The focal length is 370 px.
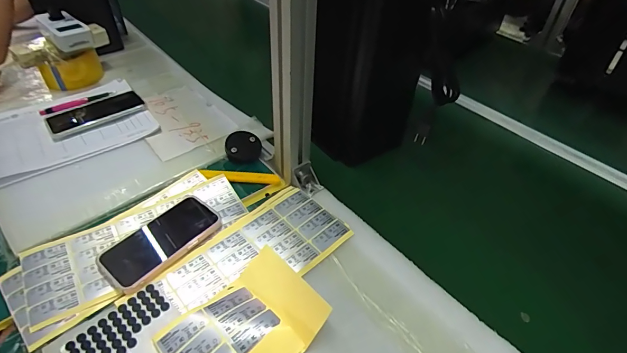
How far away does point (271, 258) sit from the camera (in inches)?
18.42

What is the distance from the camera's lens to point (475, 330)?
0.42m

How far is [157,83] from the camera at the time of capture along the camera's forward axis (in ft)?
2.62

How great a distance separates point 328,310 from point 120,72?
0.72 meters

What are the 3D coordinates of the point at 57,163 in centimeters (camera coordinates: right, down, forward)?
(-40.7, -2.1, 59.4)

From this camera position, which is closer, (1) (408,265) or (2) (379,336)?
(2) (379,336)

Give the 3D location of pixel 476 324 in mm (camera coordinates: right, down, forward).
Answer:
(184, 167, 420)

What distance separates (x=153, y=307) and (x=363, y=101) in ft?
1.36

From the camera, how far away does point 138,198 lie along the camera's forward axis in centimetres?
55.2

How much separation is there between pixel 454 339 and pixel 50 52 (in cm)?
84.4

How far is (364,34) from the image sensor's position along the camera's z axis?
0.52 meters

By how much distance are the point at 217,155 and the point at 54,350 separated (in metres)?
0.33

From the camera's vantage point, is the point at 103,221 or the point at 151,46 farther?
the point at 151,46

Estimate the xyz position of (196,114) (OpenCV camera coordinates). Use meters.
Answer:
(-0.221, -0.117, 0.707)

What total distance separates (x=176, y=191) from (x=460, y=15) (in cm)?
85.7

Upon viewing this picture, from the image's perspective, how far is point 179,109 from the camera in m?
0.72

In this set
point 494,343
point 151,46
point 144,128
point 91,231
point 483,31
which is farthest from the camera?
point 483,31

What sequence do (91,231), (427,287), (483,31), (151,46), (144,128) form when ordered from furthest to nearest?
(483,31) → (151,46) → (144,128) → (91,231) → (427,287)

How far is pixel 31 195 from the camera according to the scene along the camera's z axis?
1.812ft

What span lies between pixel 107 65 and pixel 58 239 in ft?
1.64

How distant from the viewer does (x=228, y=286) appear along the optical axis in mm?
447

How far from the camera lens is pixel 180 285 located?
1.483 ft

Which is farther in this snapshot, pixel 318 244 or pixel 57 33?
pixel 57 33
